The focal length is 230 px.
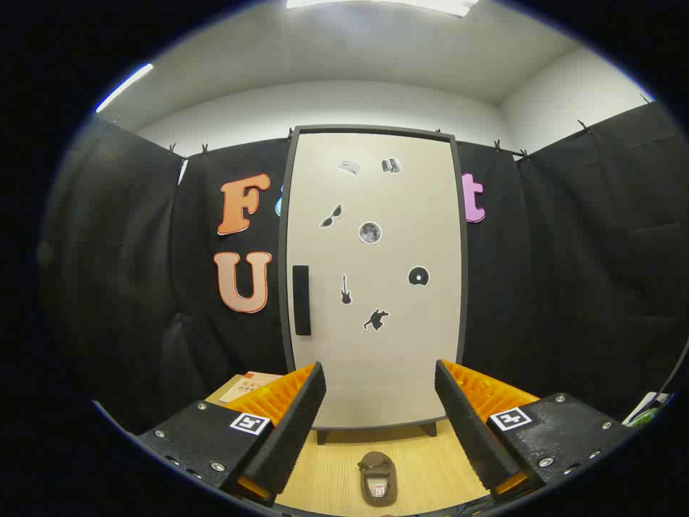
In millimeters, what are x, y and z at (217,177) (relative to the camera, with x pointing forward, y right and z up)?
(1049, -689, 493)

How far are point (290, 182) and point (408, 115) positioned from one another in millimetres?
1301

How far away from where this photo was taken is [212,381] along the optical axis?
3.182ft

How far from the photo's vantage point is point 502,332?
963 millimetres

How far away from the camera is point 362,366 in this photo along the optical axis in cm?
42.3

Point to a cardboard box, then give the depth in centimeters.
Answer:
[247,384], 65.0 centimeters

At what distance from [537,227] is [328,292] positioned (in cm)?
119.6

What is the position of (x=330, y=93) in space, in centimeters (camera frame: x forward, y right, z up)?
(122.6, -15.0, 128.9)

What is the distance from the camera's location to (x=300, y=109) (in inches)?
46.69

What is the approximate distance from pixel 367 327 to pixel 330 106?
1.503 meters

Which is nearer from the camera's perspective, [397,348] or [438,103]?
[397,348]

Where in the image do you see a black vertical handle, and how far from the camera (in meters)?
(301,299), 0.409 meters

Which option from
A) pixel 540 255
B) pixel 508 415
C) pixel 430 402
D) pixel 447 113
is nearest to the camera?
pixel 508 415

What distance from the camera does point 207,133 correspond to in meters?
1.101

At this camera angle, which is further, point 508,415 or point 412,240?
point 412,240

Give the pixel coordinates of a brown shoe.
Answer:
(377,477)

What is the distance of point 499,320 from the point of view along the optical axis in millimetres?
969

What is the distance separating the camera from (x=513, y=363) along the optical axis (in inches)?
37.05

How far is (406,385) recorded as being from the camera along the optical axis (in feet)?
1.380

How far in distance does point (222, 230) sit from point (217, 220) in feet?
0.245

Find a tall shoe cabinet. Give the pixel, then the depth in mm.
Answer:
(374, 345), 425 mm
